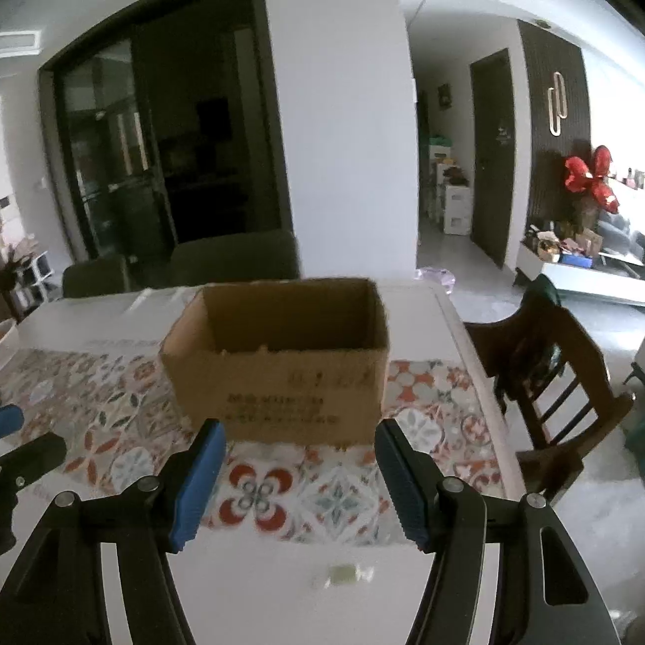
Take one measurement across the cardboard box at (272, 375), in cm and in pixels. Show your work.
Physical size ≈ 20.4 cm
Edges: (269, 443), (277, 280)
Size in the image = √((277 − 269)² + (443 − 280)²) = 163 px
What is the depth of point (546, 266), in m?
1.538
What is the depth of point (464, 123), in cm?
243.7
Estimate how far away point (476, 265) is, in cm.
239.9
